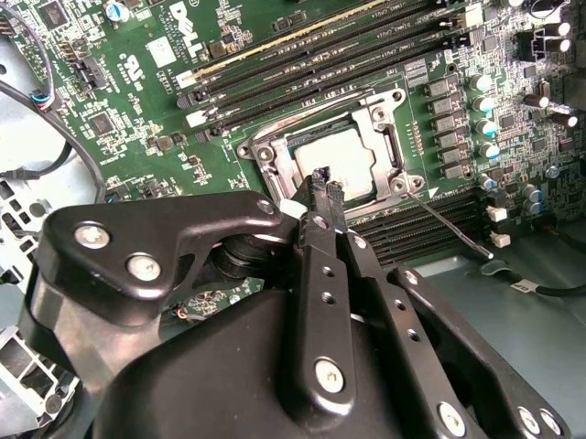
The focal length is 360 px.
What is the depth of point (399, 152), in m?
0.212
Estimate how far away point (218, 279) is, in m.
0.113
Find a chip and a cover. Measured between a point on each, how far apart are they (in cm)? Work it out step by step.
Chip: pixel (343, 163), depth ≈ 21.5 cm
Cover: pixel (389, 147), depth ≈ 21.3 cm
Gap in the image plane ≈ 2.8 cm
Depth gap = 21.5 - 21.3 = 0.2 cm
Total distance = √(gap in the image plane² + depth gap²) = √(2.8² + 0.2²) = 2.8 cm
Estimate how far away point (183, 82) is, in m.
0.185
